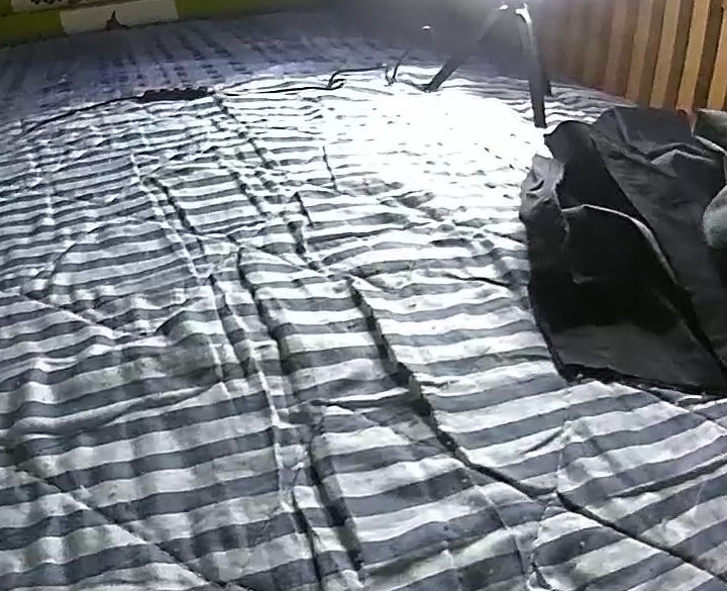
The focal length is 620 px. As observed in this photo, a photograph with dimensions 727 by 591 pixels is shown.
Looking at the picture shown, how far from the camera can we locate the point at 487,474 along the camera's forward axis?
259mm

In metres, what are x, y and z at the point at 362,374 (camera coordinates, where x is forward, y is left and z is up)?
(0.300, 0.000, -0.038)

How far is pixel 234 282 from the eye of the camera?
0.357m

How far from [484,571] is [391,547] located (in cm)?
3.8

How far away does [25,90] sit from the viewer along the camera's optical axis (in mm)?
775

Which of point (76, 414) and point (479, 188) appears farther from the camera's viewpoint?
point (479, 188)

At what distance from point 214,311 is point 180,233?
10.1 centimetres

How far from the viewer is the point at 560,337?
0.345m

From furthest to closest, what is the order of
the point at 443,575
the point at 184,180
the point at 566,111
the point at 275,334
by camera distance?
1. the point at 566,111
2. the point at 184,180
3. the point at 275,334
4. the point at 443,575

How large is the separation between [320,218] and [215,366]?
0.547 feet

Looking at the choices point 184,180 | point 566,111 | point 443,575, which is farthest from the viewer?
point 566,111

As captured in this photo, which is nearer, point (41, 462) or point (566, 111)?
point (41, 462)

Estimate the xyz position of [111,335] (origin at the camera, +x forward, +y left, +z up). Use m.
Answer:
(0.309, 0.132, -0.019)

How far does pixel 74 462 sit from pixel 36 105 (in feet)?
2.040

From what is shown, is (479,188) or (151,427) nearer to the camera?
(151,427)

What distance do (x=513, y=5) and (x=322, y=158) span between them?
387 mm

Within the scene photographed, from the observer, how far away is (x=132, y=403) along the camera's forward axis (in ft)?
0.874

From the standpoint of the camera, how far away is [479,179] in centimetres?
51.7

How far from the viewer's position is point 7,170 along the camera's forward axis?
1.629ft

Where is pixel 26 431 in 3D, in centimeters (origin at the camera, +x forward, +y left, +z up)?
(24.4, 15.0, -5.7)

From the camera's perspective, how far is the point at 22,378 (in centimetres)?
26.8

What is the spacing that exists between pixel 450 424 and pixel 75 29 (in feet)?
4.092

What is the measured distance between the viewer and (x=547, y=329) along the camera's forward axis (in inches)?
13.77
